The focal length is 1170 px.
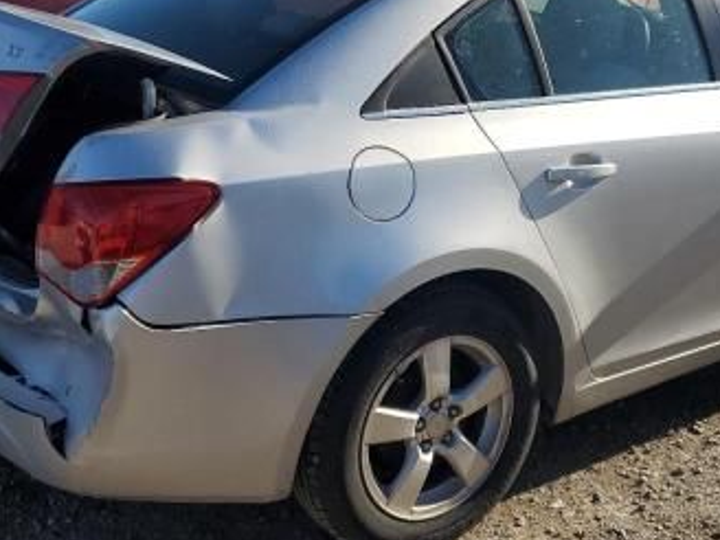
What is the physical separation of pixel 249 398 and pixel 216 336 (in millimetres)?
175

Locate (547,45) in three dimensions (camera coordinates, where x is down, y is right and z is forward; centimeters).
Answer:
(-61, 51, 311)

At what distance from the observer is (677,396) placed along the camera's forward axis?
393 cm

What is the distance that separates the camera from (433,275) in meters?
2.73

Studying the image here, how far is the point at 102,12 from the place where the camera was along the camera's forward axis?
3.56 m

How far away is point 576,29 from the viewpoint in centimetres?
319

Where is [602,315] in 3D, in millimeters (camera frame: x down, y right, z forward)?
(123, 661, 3173)

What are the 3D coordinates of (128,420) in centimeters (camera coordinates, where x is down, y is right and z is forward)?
(31, -49, 256)

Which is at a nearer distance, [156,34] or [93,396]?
[93,396]

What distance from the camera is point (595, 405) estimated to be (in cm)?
333

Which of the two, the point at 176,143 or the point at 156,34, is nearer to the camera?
the point at 176,143

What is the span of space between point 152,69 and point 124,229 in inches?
24.9

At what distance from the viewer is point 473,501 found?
310cm

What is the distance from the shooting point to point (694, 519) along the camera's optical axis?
127 inches

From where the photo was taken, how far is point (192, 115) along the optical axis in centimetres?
267

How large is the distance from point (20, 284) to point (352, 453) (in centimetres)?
86

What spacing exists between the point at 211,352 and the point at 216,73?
0.71 m

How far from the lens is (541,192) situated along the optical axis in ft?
9.62

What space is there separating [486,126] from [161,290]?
3.02 feet

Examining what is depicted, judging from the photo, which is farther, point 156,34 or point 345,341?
point 156,34

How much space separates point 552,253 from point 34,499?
1.57 meters
